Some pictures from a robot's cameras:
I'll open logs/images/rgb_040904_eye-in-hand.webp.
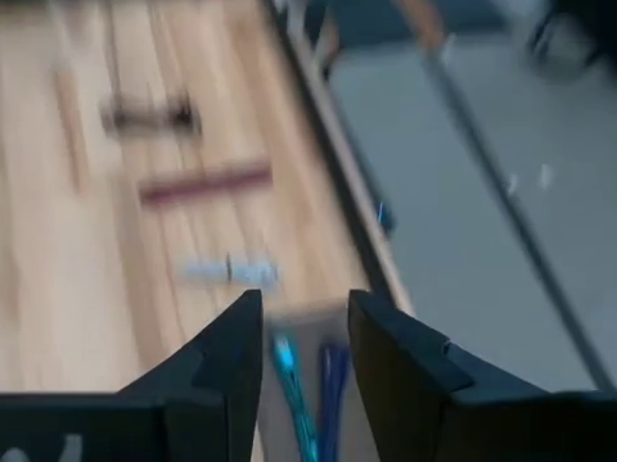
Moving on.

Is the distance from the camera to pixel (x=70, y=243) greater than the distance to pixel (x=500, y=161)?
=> no
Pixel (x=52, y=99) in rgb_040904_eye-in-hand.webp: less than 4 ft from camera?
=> yes
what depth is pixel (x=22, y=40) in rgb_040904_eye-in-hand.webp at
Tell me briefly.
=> Close to 1.8 ft.
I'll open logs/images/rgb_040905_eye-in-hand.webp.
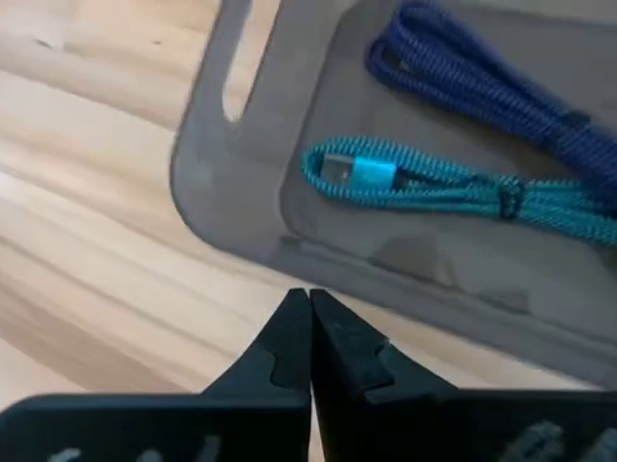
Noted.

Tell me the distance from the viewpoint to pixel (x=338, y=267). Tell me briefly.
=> Around 0.6 ft.
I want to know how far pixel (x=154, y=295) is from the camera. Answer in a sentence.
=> Pixel (x=154, y=295) sits about 0.7 ft away.
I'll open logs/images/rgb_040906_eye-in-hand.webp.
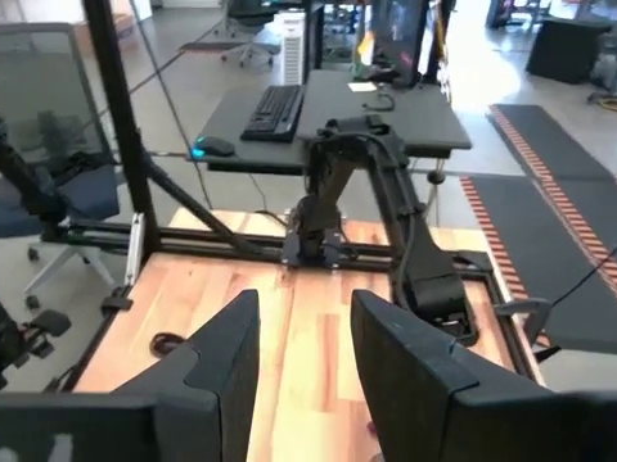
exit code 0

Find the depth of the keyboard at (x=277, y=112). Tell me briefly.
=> 4.5 ft, roughly.
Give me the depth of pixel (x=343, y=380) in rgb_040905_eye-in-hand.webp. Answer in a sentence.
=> The camera is 0.2 ft from pixel (x=343, y=380) in rgb_040905_eye-in-hand.webp.
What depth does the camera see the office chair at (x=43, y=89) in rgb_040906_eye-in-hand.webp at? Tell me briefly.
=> About 5.7 ft from the camera.
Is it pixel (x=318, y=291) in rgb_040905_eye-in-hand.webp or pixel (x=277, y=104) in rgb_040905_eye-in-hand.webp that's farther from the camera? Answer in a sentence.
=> Pixel (x=277, y=104) in rgb_040905_eye-in-hand.webp is deeper.
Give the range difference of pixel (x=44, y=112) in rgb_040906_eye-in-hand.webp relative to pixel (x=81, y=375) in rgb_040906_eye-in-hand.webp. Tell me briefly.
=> by 3.6 ft
